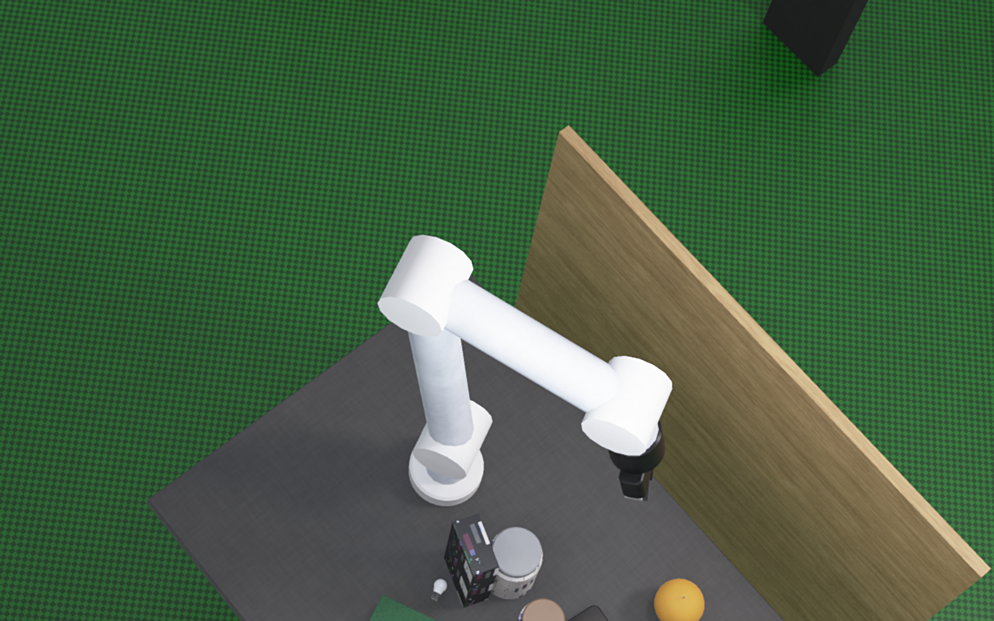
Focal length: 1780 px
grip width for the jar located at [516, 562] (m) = 0.06
